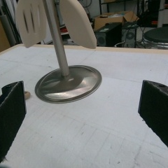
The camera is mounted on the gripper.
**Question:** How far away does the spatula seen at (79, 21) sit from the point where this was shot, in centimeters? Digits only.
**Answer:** 24.4

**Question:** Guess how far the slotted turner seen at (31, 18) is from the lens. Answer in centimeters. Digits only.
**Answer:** 25.5

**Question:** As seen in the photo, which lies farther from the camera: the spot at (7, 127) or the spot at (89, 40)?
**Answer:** spot at (89, 40)

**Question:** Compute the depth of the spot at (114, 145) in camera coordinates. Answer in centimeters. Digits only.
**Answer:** 19.3

